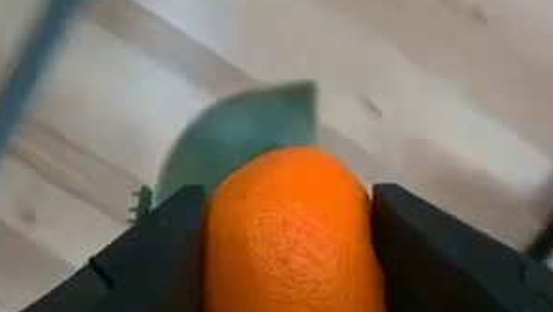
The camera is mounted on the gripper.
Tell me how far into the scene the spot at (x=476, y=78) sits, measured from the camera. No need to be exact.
272 millimeters from the camera.

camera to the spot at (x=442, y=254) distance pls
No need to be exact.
It's about 79 millimeters away.

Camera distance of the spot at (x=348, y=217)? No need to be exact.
I'd say 96 millimeters.

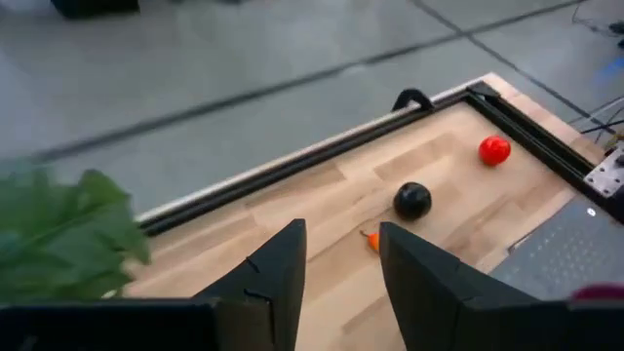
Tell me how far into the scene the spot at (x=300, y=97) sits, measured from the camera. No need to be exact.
2033 millimeters from the camera.

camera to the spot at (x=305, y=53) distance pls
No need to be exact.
It's about 2359 millimeters away.

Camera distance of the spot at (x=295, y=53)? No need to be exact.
I'd say 2338 millimeters.

